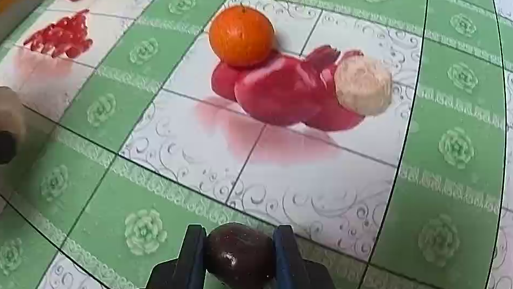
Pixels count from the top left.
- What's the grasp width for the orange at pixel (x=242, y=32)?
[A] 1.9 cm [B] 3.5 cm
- [B] 3.5 cm
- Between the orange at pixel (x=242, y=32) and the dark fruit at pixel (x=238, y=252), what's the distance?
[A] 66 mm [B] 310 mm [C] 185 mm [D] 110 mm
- [D] 110 mm
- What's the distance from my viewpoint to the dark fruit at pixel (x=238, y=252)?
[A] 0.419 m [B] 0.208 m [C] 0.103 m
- [C] 0.103 m
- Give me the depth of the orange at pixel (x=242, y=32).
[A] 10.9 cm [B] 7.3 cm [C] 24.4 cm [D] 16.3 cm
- [D] 16.3 cm
